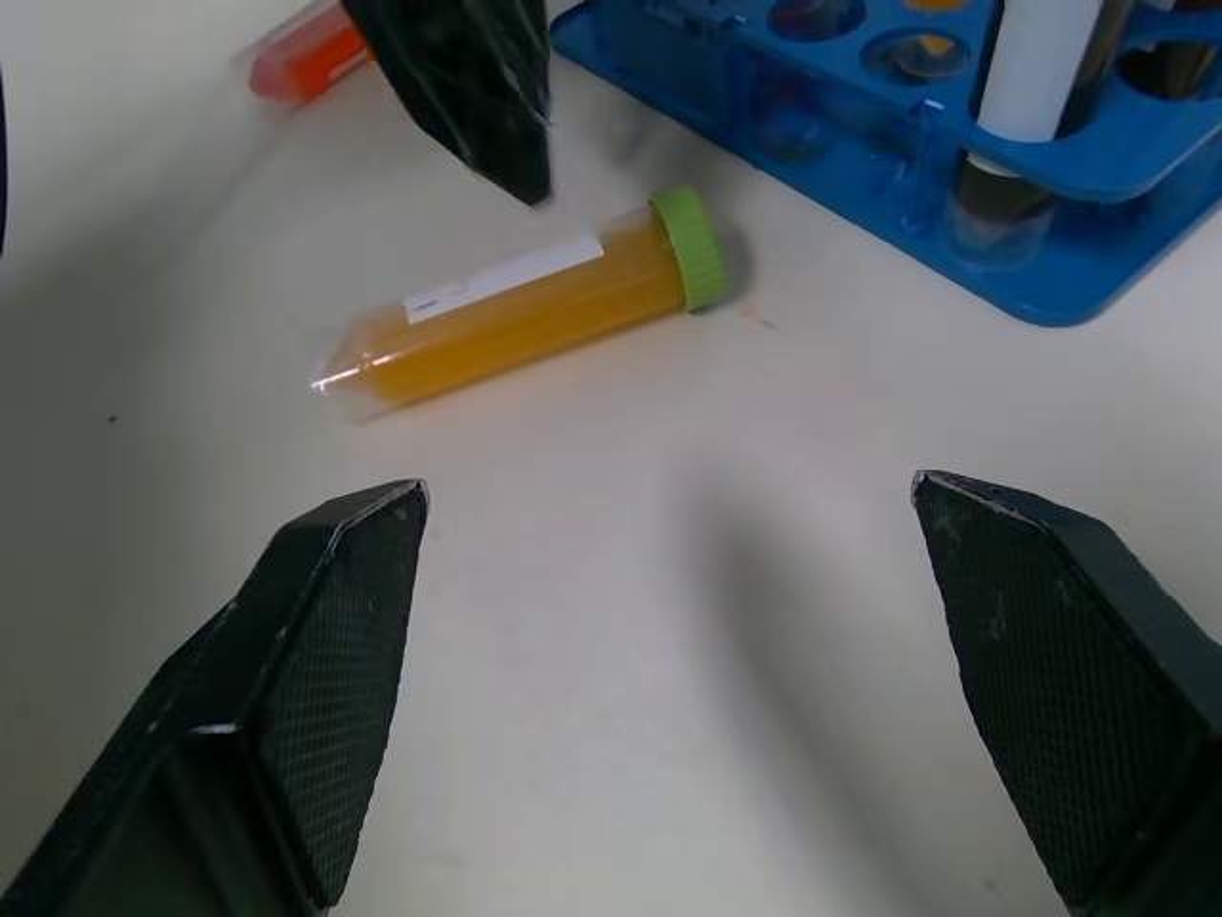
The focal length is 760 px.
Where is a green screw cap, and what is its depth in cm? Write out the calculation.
Location: (697, 253)
Edge pixels: (672, 187), (711, 303)
Apparent size = √((711 − 672)² + (303 − 187)²) = 122 px
True size ≈ 3.5 cm
Distance = focal length × true size / apparent size = 760 × 3.5 / 122 = 21.8 cm
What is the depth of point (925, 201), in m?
0.22
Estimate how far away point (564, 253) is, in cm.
21.5
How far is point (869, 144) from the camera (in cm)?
24.2
